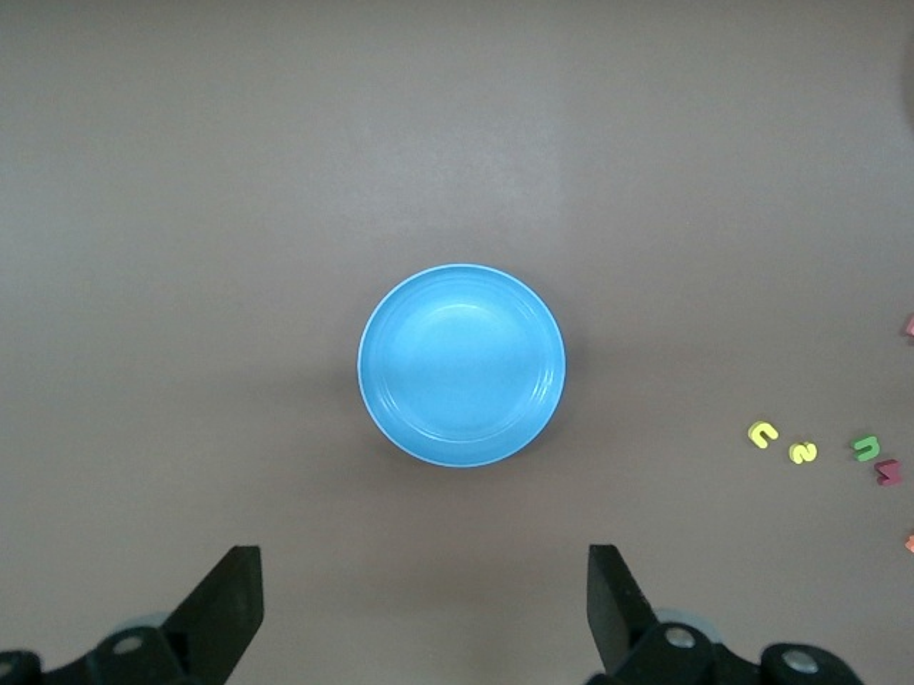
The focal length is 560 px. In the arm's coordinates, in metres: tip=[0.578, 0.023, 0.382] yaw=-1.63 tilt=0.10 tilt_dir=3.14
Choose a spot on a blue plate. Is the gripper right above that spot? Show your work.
Blue plate: at (461, 350)
Where the gripper would land: (448, 339)
Error right in the picture ≈ 0.013 m
Error up in the picture ≈ -0.011 m
Picture right, in the arm's axes = (cos(yaw), sin(yaw)) = (cos(-1.63), sin(-1.63)) = (-0.059, -0.998)
Picture up, in the arm's axes = (-sin(yaw), cos(yaw)) = (0.998, -0.059)
Move = error right × picture right + error up × picture up = 0.013 × (-0.059, -0.998) + (-0.011) × (0.998, -0.059) = (-0.012, -0.012) m
Goal = tip + move = (0.578, 0.023) + (-0.012, -0.012) = (0.566, 0.011) m
Distance to move = √((-0.012)² + (-0.012)²) = 0.017 m
Lined up (within 0.02 m)? 0.017 < 0.02, so yes
